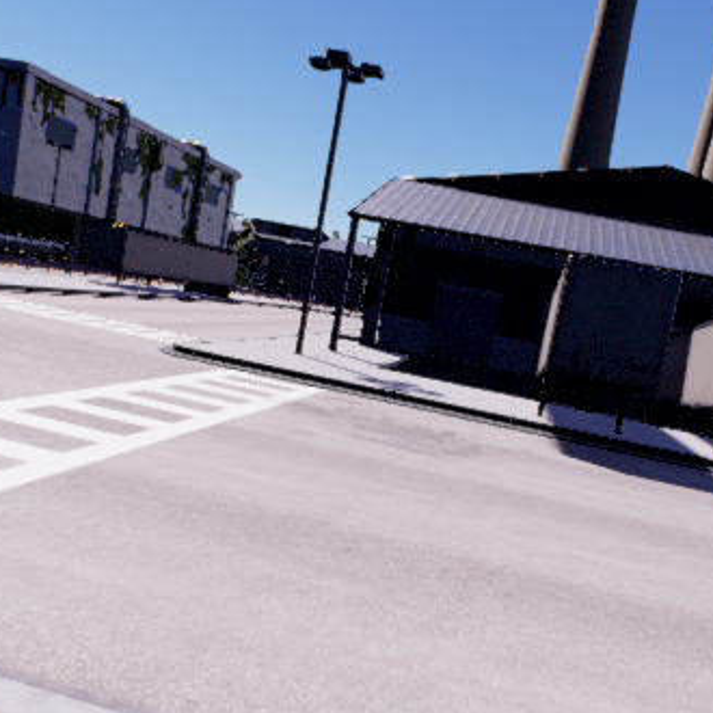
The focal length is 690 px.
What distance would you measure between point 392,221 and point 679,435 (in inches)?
510

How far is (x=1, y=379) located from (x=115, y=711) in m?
10.8

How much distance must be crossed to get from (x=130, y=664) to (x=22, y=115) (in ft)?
216

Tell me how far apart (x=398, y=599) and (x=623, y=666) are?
2103mm

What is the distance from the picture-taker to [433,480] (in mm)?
11170

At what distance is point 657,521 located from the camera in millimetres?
10951

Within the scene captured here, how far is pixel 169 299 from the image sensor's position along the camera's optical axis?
45.2 metres

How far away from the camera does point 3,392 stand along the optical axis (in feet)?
40.3

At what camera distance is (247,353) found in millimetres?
21968

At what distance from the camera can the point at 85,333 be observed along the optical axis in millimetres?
21726

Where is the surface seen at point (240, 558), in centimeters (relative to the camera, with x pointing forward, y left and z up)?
(687, 111, -201)

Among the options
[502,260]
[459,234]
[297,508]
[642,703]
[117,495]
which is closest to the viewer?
[642,703]

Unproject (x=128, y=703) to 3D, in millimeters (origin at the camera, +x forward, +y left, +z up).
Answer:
(4272, 1374, -2128)

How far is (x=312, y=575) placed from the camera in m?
6.72

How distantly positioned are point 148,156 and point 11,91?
19.0m

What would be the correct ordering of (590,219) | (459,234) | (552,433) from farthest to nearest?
(590,219) → (459,234) → (552,433)

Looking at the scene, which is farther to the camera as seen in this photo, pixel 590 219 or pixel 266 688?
pixel 590 219

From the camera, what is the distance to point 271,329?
121 feet

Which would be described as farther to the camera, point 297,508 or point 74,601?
point 297,508

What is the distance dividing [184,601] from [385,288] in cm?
2794

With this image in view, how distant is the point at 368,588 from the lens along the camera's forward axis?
661 cm

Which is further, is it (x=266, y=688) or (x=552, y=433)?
(x=552, y=433)

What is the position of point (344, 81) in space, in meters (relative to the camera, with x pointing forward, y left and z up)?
(23.66, 0.28, 9.14)
